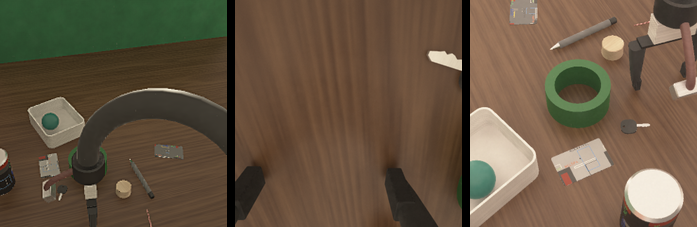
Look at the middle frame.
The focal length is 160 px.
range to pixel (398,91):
3.6 inches.
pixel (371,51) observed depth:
3.2 inches.
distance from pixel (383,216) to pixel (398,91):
4.2 inches.
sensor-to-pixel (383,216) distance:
5.3 inches.
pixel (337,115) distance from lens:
3.8 inches.
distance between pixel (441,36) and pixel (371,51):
1.3 inches.
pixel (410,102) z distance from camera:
3.7 inches.
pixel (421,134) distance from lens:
4.1 inches.
